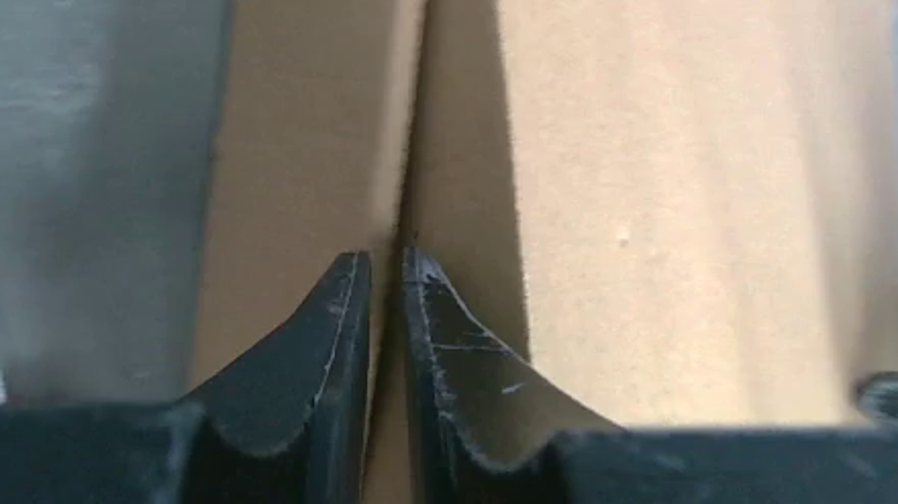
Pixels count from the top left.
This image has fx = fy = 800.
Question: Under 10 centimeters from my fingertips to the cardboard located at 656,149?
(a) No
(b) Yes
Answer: b

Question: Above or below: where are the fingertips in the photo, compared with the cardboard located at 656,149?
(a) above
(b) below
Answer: b

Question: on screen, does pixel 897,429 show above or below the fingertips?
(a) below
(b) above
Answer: a

